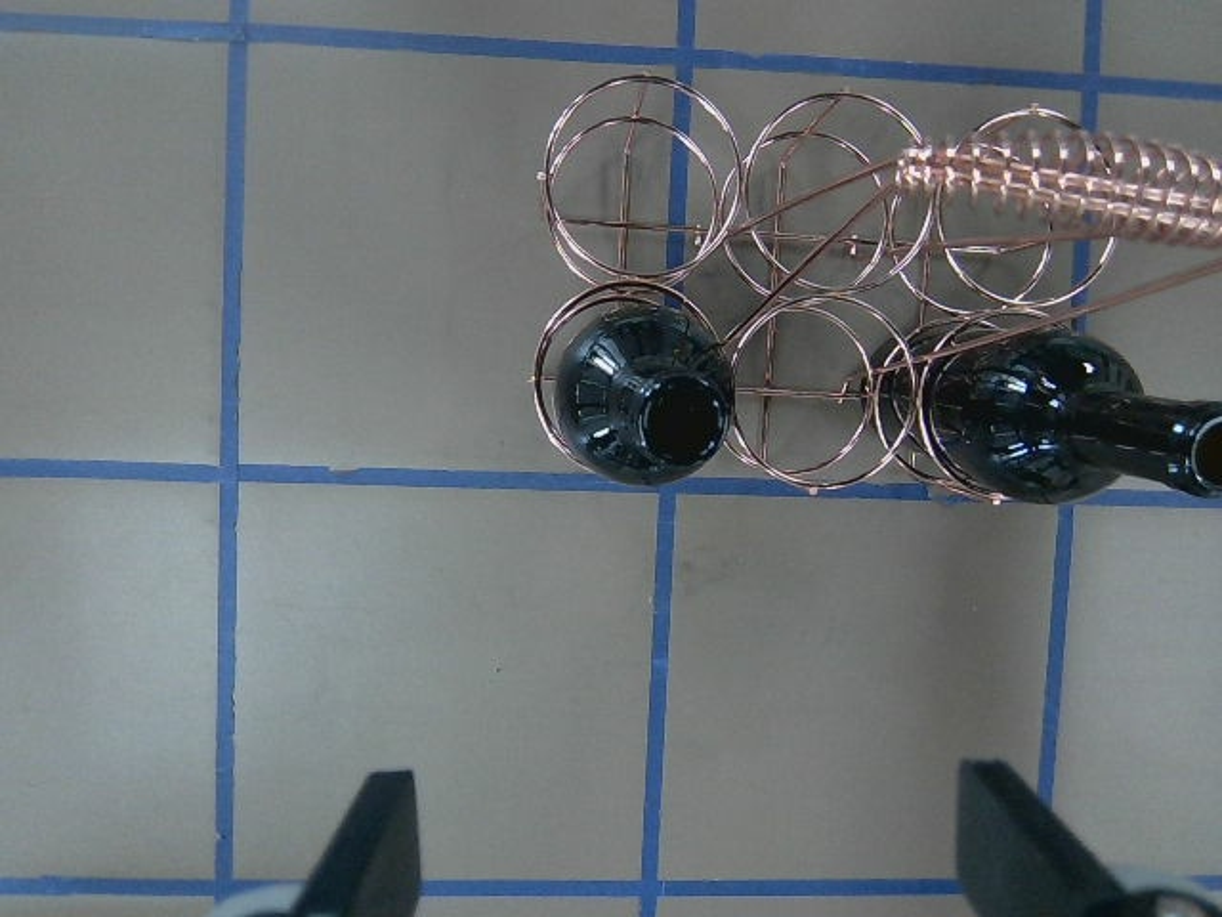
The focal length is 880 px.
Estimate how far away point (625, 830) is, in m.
0.513
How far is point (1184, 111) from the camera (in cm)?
50.6
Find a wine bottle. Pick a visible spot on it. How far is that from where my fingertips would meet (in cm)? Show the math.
Where the fingertips would meet: at (682, 784), depth ≈ 16.0 cm
Wine bottle: at (621, 362), depth ≈ 32.5 cm
Forward = object depth − fingertip depth = 32.5 − 16.0 = 16.5 cm
Right of the fingertips ≈ -1.1 cm
Down from the fingertips ≈ -9.3 cm
Total distance = √(forward² + right² + down²) = √(16.5² + (-1.1)² + (-9.3)²) = 19.0 cm
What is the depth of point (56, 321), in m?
0.475
